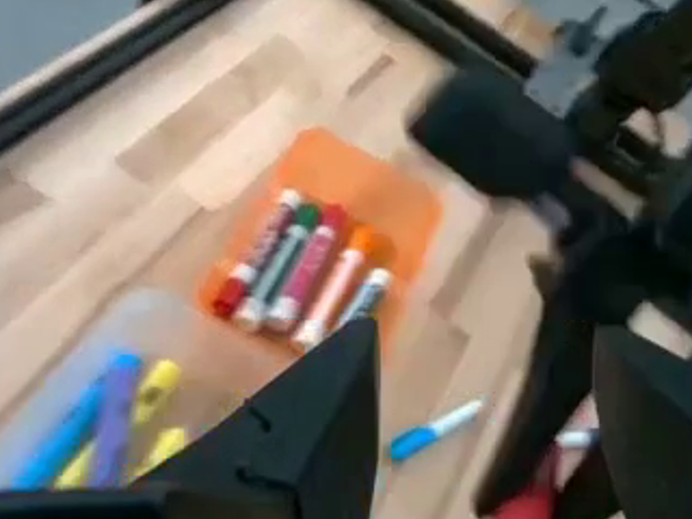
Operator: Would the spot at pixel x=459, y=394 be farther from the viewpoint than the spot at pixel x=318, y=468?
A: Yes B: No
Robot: A: Yes
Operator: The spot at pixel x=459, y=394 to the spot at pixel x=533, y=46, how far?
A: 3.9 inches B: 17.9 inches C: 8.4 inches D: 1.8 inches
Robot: B: 17.9 inches
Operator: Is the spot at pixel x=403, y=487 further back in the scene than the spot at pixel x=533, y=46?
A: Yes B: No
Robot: B: No
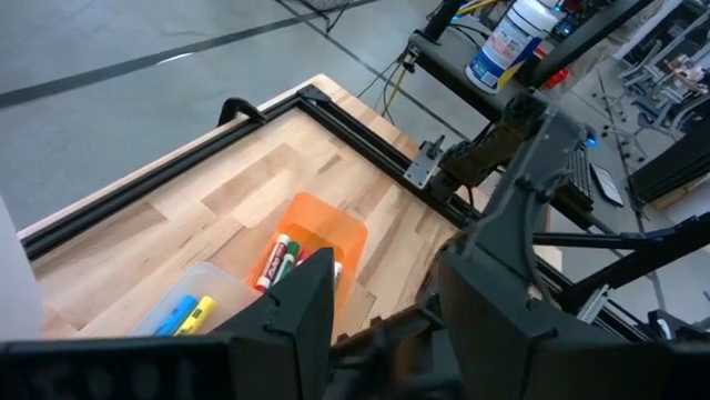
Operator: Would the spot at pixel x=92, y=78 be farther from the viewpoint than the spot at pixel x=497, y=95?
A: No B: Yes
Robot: B: Yes
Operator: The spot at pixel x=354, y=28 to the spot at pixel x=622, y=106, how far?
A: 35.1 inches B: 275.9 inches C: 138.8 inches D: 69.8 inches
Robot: C: 138.8 inches
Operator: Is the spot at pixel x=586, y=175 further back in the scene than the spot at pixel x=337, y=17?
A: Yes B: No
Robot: B: No
